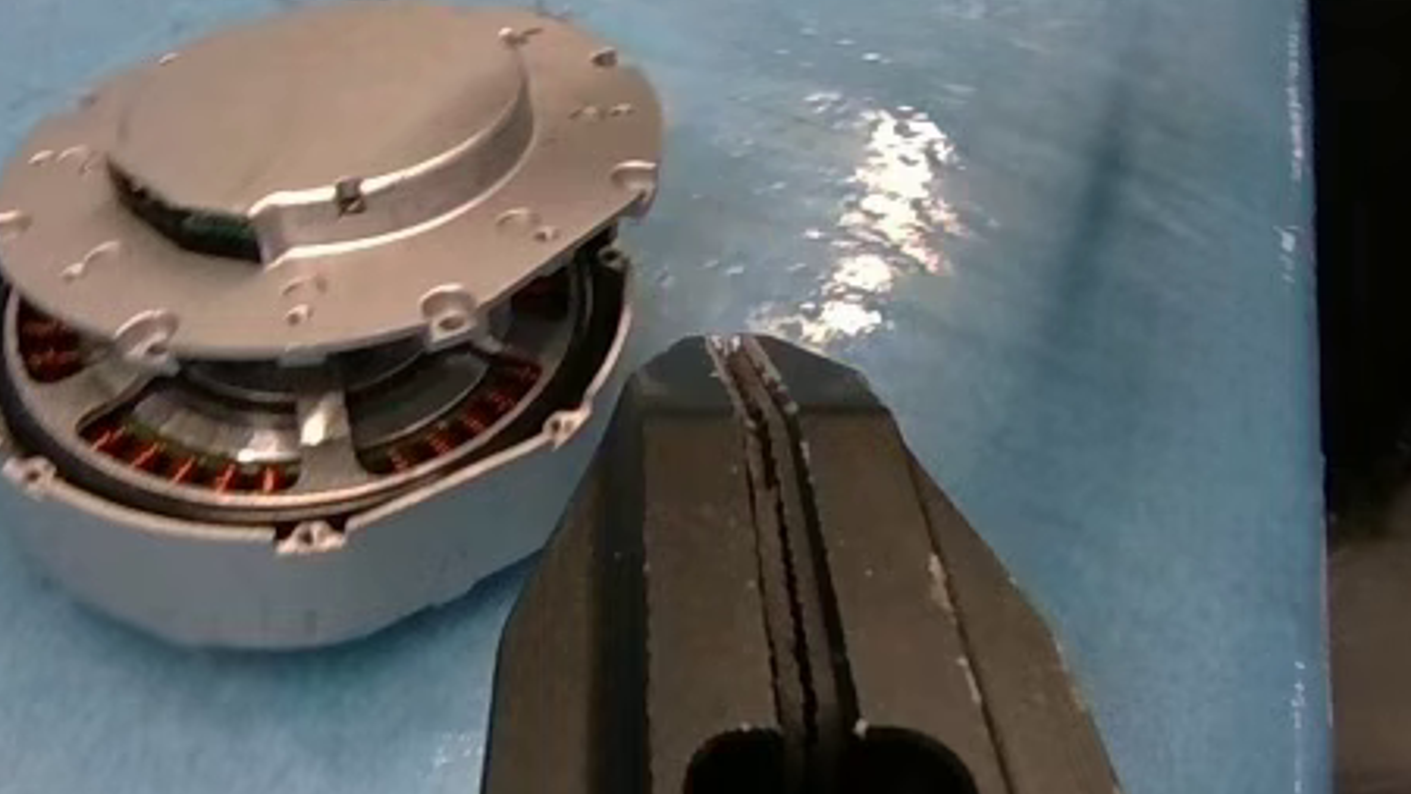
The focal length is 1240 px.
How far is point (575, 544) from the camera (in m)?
0.077
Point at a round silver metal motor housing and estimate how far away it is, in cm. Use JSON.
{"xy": [286, 315], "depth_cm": 14.4}
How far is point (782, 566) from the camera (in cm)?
7.0
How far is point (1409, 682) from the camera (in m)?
0.297
